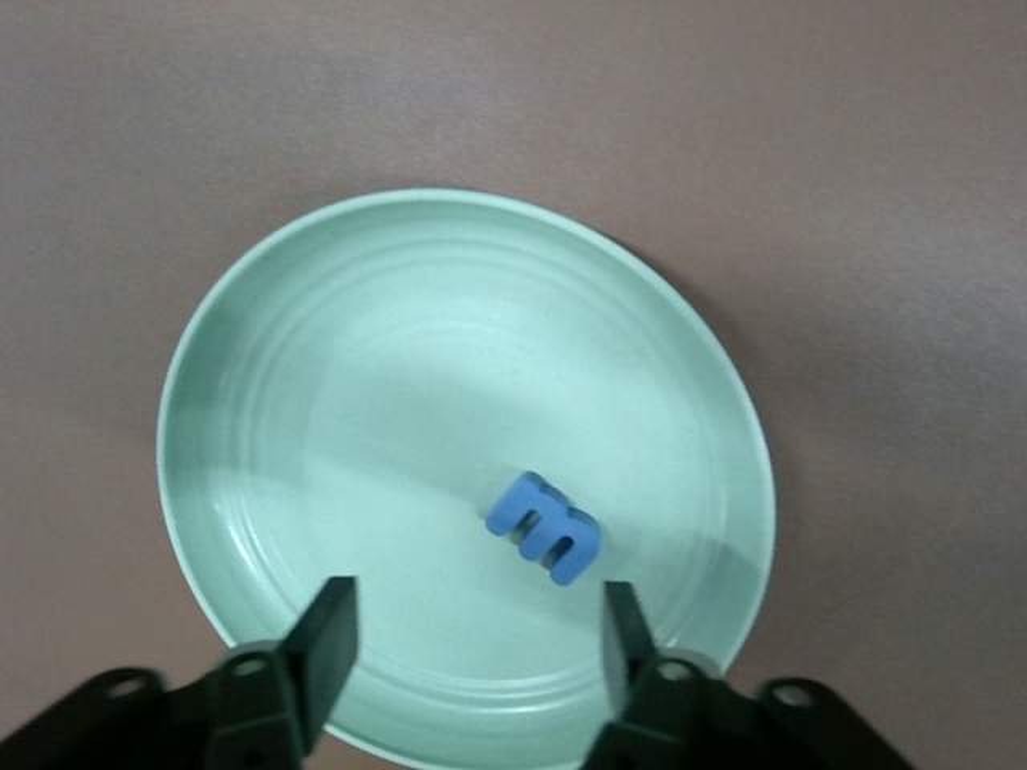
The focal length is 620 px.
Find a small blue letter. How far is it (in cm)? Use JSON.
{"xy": [543, 525], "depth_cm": 20.5}
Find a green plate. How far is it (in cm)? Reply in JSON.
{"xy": [320, 320], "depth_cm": 20.8}
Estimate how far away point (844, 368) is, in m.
0.19
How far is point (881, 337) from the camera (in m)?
0.18
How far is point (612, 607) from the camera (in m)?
0.14
